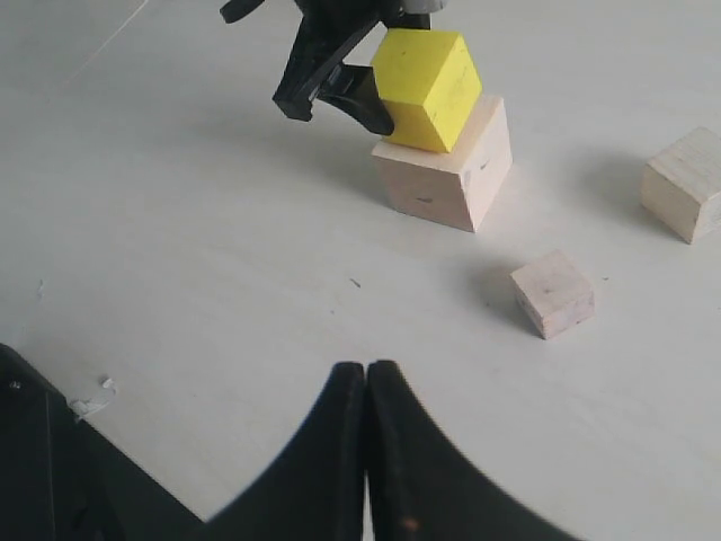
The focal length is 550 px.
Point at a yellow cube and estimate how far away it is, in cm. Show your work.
Pixel: (426, 76)
Endpoints: (422, 149), (429, 31)
Span in pixels = √((429 − 422)² + (149 − 31)²) = 118 px
Actual span ≈ 8.2 cm
Distance = focal length × actual span / span in pixels = 550 × 8.2 / 118 = 38.2 cm
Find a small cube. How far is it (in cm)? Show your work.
Pixel: (554, 293)
Endpoints: (537, 260), (572, 326)
Span in pixels = √((572 − 537)² + (326 − 260)²) = 75 px
Actual span ≈ 5.3 cm
Distance = focal length × actual span / span in pixels = 550 × 5.3 / 75 = 38.9 cm
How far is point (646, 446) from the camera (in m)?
0.35
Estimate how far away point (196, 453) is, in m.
0.45
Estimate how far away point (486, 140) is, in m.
0.43
